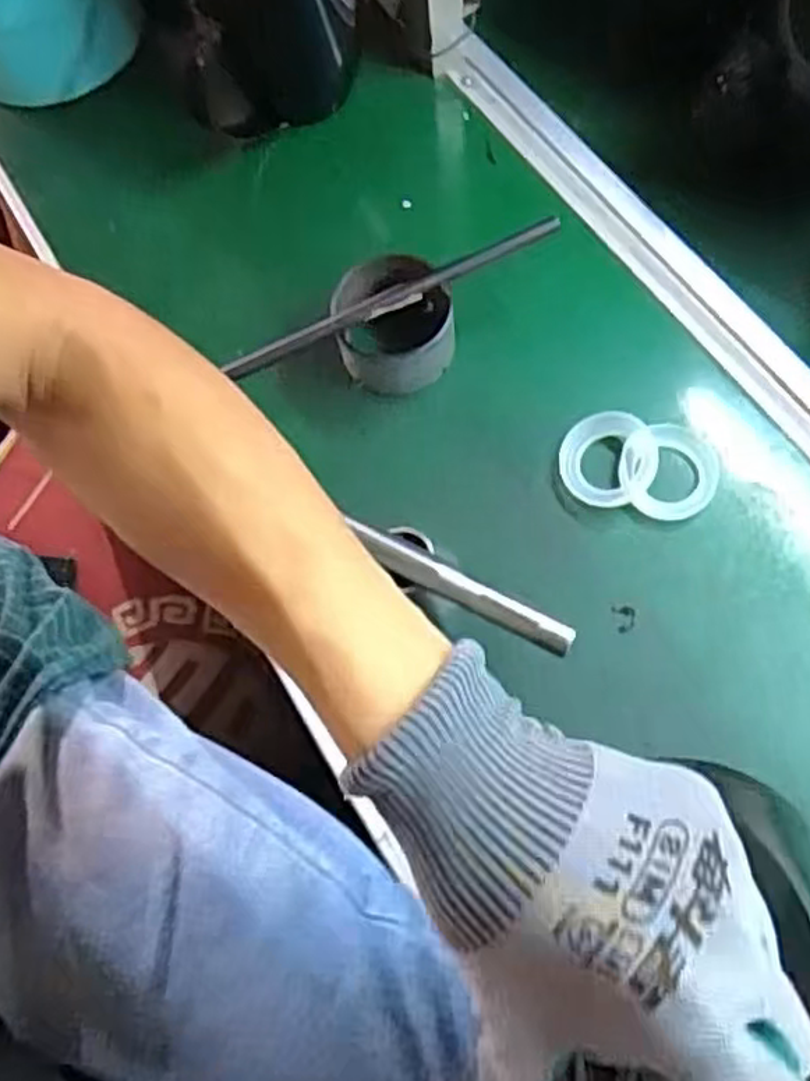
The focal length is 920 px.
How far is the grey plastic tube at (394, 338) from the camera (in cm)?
58.1
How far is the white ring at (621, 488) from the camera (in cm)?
55.5
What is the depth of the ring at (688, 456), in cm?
55.4
